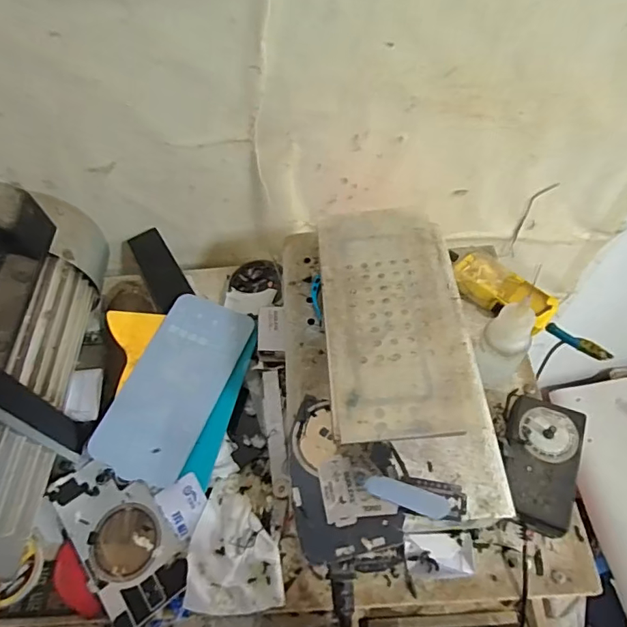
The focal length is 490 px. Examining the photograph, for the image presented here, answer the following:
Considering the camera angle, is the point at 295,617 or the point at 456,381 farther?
the point at 295,617

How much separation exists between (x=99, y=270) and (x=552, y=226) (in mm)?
486

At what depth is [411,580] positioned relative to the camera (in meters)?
0.34

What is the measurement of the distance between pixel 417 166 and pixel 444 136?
3.8 centimetres

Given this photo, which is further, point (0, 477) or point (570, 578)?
point (570, 578)

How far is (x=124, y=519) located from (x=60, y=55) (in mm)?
372

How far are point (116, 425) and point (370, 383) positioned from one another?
23.0 cm

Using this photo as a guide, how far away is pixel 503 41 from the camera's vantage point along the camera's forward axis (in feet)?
1.28

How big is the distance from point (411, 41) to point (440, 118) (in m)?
0.08

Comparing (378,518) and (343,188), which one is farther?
(343,188)

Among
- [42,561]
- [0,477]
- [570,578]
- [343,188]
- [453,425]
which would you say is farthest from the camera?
[343,188]

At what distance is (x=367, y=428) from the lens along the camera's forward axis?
274mm

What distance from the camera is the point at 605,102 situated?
1.431ft

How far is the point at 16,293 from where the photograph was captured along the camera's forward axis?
0.34 meters

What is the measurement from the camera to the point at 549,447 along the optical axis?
352 millimetres

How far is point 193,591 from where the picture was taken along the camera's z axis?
35.0 centimetres

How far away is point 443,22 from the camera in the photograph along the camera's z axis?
1.243ft

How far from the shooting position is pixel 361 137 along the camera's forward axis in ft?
1.50

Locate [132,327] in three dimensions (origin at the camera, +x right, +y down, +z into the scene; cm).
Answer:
(-16.1, 1.2, 43.7)

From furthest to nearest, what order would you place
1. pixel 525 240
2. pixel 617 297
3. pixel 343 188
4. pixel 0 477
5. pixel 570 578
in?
pixel 617 297 > pixel 525 240 > pixel 343 188 > pixel 570 578 > pixel 0 477

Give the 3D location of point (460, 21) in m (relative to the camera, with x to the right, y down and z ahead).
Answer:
(0.113, -0.225, 0.378)

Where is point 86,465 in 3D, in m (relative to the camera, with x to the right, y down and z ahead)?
(-0.182, 0.123, 0.394)

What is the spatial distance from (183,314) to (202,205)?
141 mm
